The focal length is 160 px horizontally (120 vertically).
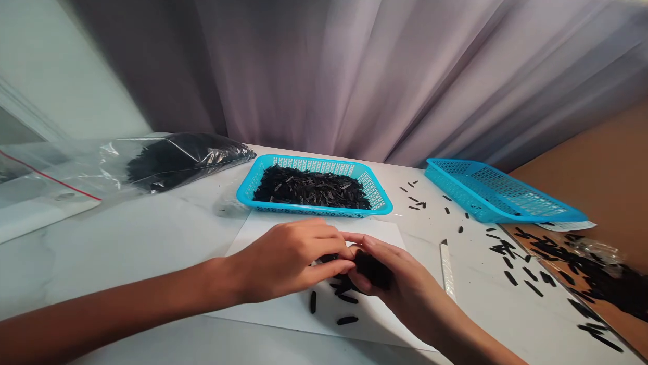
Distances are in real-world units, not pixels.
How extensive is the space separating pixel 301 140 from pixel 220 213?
38.6 centimetres

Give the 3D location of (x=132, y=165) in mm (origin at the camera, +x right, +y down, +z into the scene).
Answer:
(-409, -50, 303)

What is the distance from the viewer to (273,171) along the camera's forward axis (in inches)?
15.17

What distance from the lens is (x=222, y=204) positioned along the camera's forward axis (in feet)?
1.003

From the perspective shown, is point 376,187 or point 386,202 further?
point 376,187

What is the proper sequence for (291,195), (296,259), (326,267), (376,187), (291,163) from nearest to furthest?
(296,259) < (326,267) < (291,195) < (376,187) < (291,163)

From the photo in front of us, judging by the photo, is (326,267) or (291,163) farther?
(291,163)

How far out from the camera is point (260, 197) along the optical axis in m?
0.300

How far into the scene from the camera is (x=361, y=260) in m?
0.208

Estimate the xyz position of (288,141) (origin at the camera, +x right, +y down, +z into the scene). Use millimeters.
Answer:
(-126, -193, 560)

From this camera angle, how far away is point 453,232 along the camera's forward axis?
0.372 m

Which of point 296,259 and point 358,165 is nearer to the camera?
point 296,259

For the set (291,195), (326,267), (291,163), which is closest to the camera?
(326,267)

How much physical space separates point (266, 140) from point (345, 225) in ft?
1.576

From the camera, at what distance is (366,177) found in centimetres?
41.2

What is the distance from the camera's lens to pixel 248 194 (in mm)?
289

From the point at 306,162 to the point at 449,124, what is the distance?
38.9cm

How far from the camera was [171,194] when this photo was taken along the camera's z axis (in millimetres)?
301

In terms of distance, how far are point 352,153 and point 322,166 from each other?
0.734 feet

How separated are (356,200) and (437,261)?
18.4cm

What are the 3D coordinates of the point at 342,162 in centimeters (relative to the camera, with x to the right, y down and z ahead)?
(4.8, -7.1, 43.6)

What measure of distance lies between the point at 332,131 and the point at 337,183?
0.766 ft

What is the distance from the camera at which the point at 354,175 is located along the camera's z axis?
44.7 centimetres
